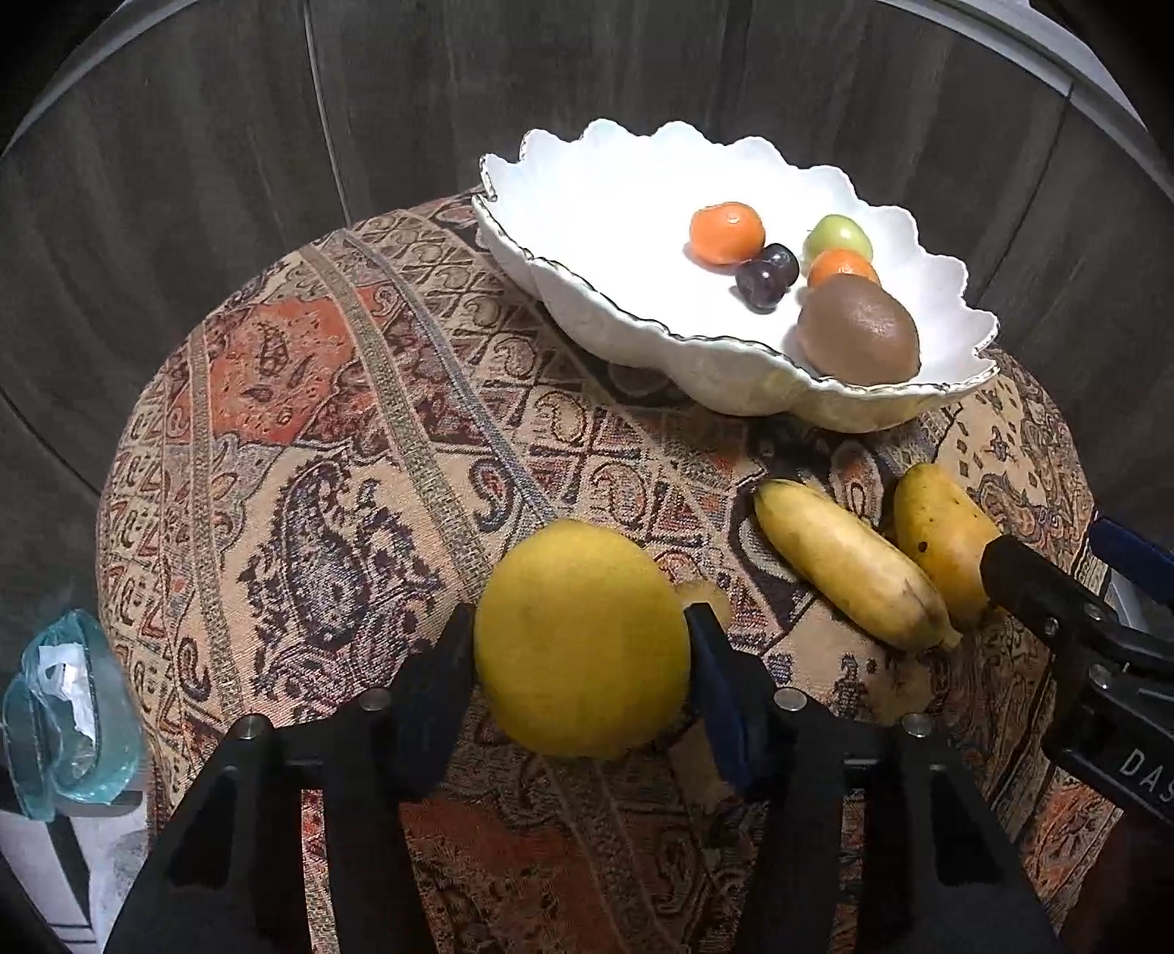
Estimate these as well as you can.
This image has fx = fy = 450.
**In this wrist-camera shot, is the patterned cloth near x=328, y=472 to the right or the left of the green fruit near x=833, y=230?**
Left

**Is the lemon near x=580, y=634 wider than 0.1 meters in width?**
No

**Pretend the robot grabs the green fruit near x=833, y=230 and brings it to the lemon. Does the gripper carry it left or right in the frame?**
Left

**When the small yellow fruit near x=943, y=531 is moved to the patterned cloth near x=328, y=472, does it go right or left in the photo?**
Left

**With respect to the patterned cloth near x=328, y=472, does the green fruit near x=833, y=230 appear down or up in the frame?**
Up

